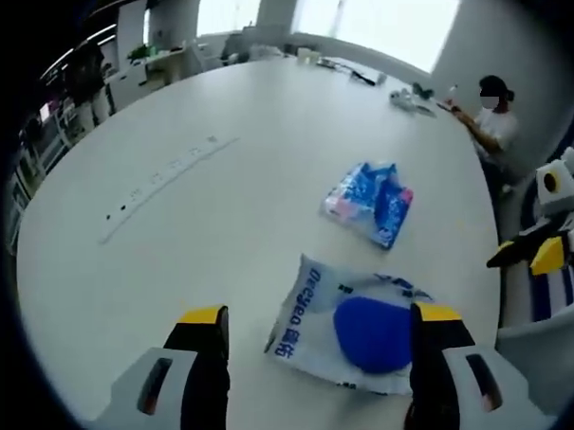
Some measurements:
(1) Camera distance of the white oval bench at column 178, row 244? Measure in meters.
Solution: Estimated at 0.21 meters.
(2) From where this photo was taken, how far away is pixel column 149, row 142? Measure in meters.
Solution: Approximately 0.34 meters.
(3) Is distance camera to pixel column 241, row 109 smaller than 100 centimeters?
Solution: Yes.
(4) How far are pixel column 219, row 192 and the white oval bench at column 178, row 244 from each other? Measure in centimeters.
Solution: 9 centimeters or so.
